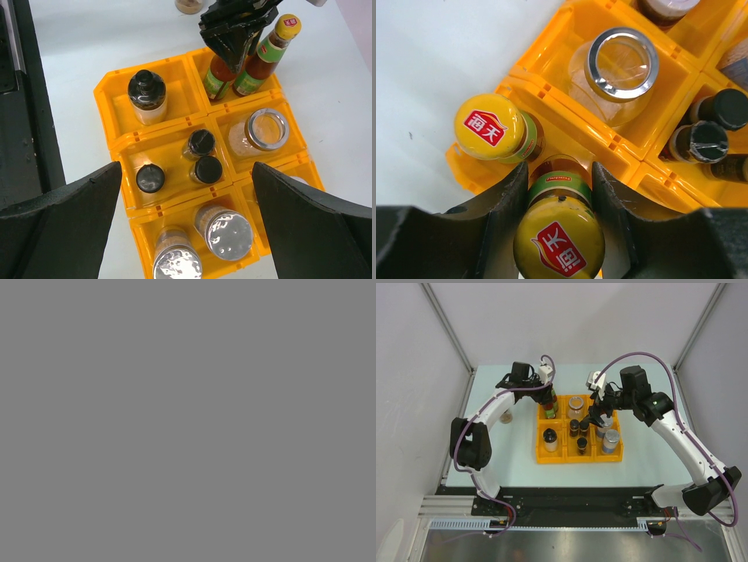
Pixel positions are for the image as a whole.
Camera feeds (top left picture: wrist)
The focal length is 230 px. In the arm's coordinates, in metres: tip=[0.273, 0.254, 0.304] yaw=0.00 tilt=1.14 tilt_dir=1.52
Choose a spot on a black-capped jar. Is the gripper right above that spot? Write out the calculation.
Black-capped jar: pixel (146, 96)
Spot straight below the gripper: (169, 186)
Offset right in the image ≈ -0.041 m
Offset up in the image ≈ 0.125 m
Image right, in the arm's axes = (cos(yaw), sin(yaw)) = (cos(0.00), sin(0.00)) = (1.000, 0.000)
Image up, in the arm's axes = (-sin(yaw), cos(yaw)) = (0.000, 1.000)
Move = offset right × image right + offset up × image up = -0.041 × (1.000, 0.000) + 0.125 × (0.000, 1.000) = (-0.041, 0.125) m
New position = tip + move = (0.273, 0.254) + (-0.041, 0.125) = (0.232, 0.379) m
Length of the move = √((-0.041)² + 0.125²) = 0.132 m
Lined up (within 0.02 m)? 0.132 ≥ 0.02, so no
